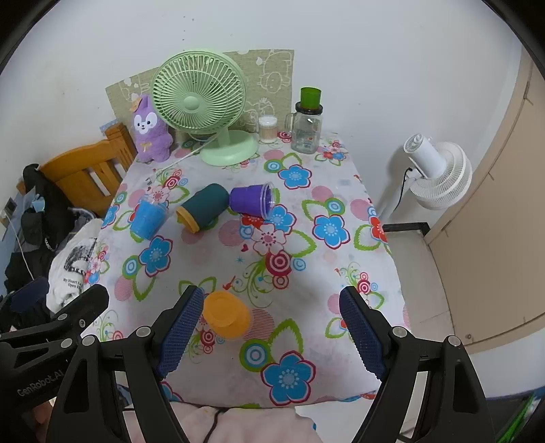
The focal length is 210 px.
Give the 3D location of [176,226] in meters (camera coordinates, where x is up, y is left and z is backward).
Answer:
(0.015, 0.216, -0.448)

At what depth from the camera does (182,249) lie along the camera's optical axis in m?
0.41

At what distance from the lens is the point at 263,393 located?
268 mm

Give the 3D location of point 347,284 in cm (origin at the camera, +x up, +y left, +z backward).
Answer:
(-9.7, -14.5, -36.9)

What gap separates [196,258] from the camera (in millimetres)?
405

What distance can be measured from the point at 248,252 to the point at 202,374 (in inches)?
9.81

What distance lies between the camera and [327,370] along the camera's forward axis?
0.937 feet

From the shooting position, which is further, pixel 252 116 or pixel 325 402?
pixel 252 116

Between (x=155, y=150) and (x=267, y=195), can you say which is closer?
(x=267, y=195)

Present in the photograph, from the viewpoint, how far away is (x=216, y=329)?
26.9cm

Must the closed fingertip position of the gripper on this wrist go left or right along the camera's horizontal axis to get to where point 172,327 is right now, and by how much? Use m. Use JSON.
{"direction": "left", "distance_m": 0.043}

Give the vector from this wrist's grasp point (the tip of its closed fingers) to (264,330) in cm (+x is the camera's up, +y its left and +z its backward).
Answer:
(-12.9, 1.1, -19.9)

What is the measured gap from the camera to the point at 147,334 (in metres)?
0.07

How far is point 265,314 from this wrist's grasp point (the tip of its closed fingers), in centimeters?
23.9

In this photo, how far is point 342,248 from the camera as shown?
41.0 cm

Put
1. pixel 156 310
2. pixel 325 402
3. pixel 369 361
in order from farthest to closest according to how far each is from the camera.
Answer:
pixel 156 310 → pixel 325 402 → pixel 369 361

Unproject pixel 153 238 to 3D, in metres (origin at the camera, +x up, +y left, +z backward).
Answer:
(-0.012, 0.272, -0.432)

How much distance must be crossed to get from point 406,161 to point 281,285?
0.84 m

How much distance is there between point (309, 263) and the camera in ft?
1.29

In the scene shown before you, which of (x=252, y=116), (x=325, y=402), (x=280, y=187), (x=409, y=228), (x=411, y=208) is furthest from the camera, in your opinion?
(x=409, y=228)

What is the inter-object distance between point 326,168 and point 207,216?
34.2 centimetres

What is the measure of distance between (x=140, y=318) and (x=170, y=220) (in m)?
0.23

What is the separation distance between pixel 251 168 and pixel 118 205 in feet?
1.35

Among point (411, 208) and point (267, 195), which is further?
point (411, 208)

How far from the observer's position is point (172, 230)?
443mm

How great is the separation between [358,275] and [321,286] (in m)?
0.08

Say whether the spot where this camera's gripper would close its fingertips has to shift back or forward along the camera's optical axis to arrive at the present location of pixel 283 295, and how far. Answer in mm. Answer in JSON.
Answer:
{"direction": "forward", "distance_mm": 234}
